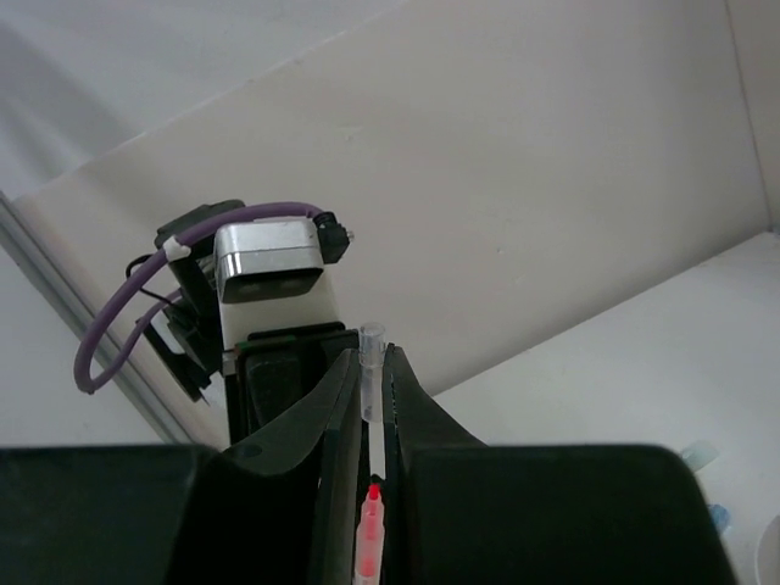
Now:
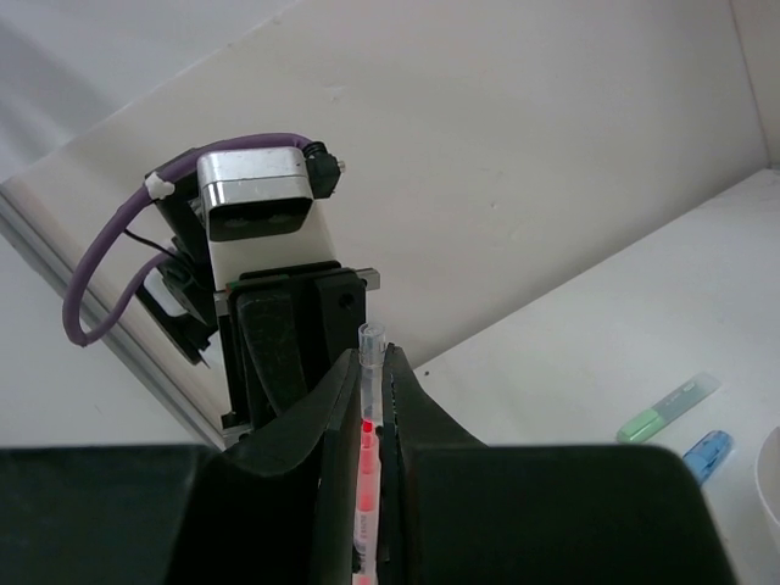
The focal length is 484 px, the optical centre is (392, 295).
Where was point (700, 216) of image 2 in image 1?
[701, 274]
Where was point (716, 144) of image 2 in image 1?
[719, 204]
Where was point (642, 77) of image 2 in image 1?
[652, 136]
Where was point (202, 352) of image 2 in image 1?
[203, 391]
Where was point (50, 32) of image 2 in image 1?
[76, 58]
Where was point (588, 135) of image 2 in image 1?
[596, 189]
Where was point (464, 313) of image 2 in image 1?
[464, 355]
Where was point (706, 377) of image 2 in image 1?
[704, 445]
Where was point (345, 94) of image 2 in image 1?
[361, 135]
